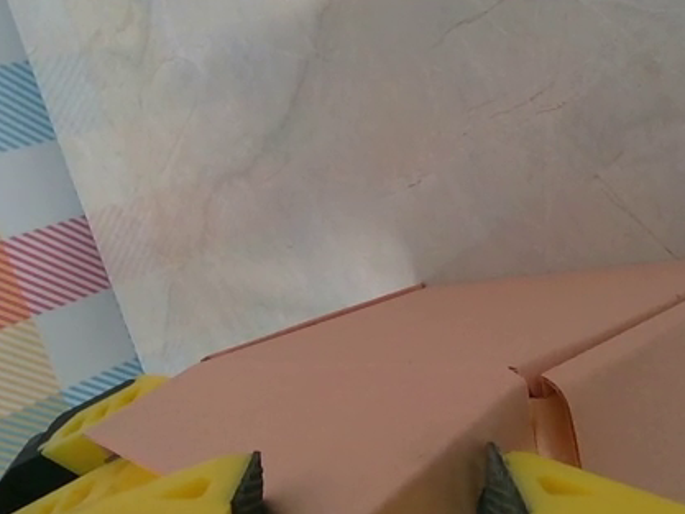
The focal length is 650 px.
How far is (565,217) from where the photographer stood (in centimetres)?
20.2

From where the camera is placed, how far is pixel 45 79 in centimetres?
61.5

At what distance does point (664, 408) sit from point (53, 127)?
26.03 inches

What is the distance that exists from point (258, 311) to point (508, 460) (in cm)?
33.9

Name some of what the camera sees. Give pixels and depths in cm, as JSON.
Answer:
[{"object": "box", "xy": [470, 357], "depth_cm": 13.1}]

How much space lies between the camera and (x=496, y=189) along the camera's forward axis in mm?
221

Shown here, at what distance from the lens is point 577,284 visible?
0.18 metres

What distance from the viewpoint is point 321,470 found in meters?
0.10

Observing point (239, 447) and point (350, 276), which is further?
point (350, 276)

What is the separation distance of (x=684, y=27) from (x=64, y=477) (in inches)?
9.45

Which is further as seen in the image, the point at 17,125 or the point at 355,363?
the point at 17,125

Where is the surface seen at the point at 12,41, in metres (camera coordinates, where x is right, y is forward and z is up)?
(-0.351, 0.689, 0.229)

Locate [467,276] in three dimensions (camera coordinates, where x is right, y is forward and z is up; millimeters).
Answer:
(48, 249, -8)

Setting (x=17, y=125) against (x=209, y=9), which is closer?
(x=209, y=9)

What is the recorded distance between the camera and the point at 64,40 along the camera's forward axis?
0.53 m

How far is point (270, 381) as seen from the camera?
0.539 ft

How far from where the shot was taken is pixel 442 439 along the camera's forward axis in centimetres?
9.6
